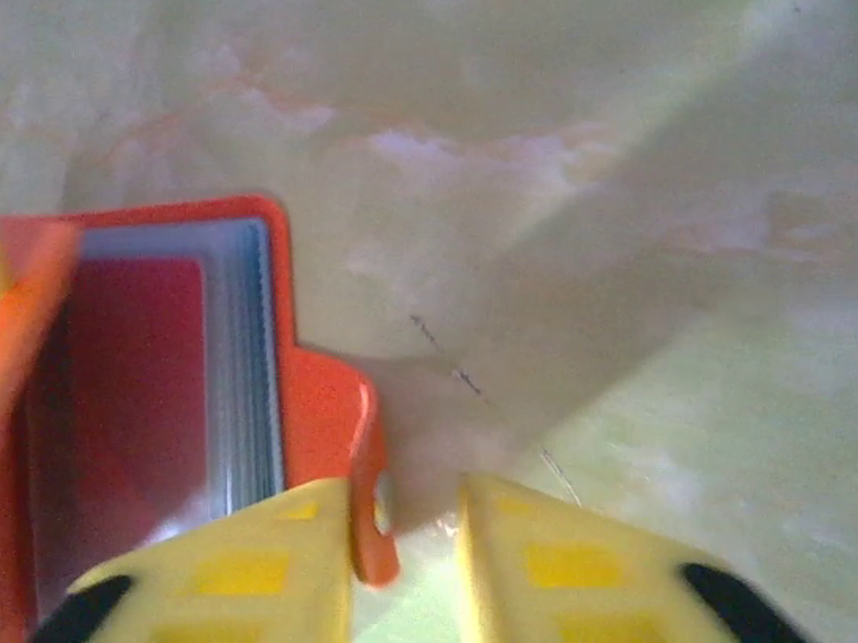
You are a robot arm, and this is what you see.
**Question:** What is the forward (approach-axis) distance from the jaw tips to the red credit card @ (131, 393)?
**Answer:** 0.04 metres

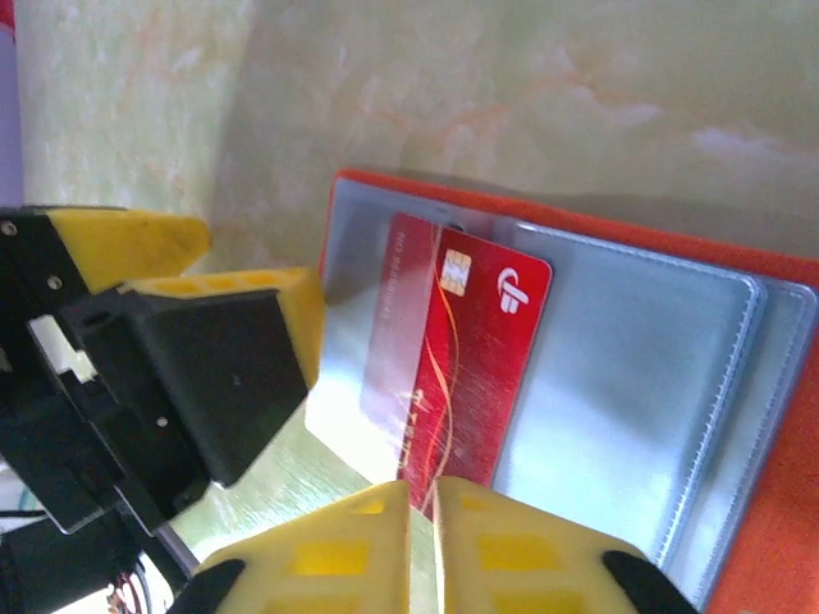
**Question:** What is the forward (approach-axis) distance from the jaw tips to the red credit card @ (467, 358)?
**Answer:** 0.06 metres

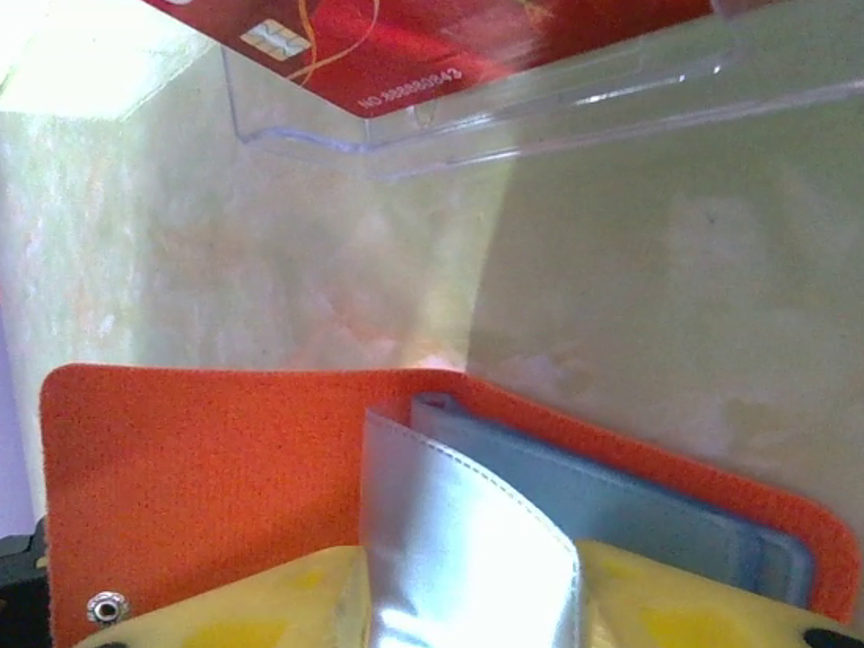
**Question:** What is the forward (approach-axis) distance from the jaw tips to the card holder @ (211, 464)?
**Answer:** 0.03 metres

